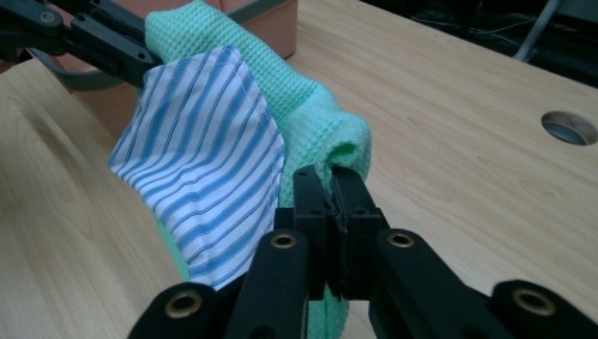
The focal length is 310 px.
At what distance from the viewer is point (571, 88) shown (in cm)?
34.5

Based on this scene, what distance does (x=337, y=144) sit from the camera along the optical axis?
10.1cm

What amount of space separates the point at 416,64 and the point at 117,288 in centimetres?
38.8

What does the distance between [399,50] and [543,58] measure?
1.569 metres

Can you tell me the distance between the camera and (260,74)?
5.29 inches

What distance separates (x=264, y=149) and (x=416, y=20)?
6.439 feet

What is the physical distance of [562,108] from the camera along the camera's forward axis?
12.83 inches

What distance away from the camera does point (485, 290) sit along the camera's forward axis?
212 millimetres

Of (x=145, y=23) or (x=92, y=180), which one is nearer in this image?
(x=145, y=23)

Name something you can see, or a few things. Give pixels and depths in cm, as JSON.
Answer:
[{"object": "loose point", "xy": [205, 175], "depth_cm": 13.8}]

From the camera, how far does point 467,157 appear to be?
0.939 ft

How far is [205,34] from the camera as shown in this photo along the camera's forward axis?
0.128m

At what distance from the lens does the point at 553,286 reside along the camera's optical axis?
0.213 meters

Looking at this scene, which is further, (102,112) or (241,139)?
(102,112)

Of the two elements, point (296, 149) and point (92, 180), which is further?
point (92, 180)

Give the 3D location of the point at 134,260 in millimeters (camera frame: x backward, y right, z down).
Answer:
(-232, -125, 70)

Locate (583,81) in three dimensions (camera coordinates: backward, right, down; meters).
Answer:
(-1.373, 1.282, -0.396)

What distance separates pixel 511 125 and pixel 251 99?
0.990ft
